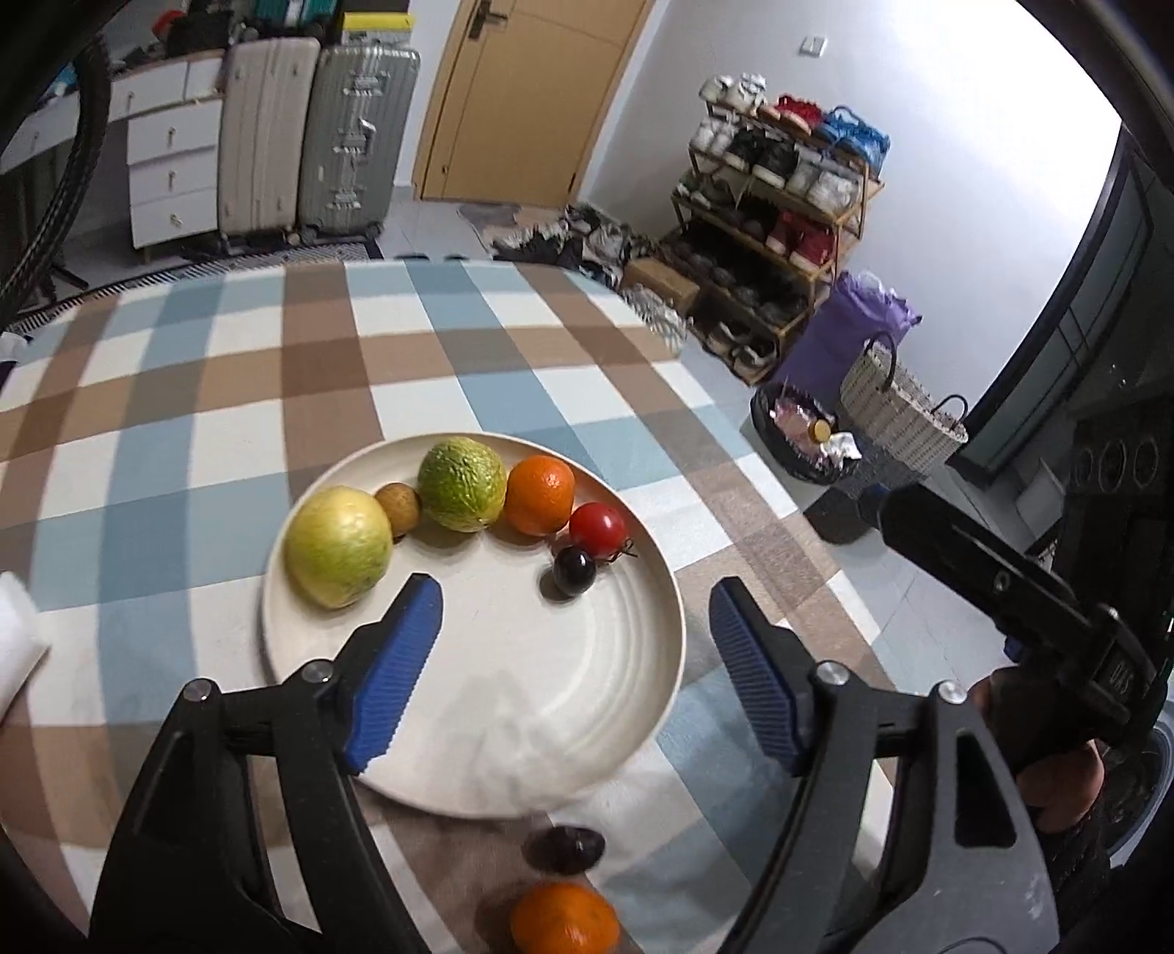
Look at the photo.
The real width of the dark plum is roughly 23 millimeters.
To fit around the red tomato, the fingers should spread 33 millimeters.
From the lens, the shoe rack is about 1246 millimeters away.
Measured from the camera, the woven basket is 804 millimeters away.
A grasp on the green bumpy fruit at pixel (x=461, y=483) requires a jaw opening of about 44 millimeters.
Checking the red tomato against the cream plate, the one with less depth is the cream plate.
